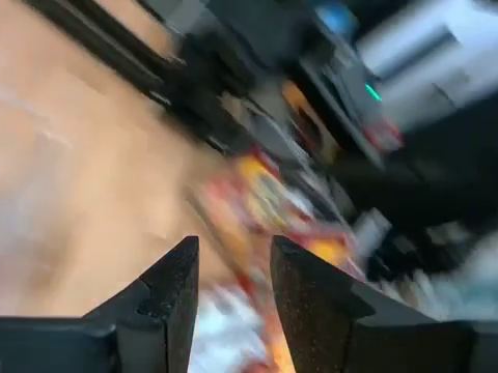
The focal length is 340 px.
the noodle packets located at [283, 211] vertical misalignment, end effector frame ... 11.4 centimeters down
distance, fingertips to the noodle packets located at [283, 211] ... 32.4 centimeters
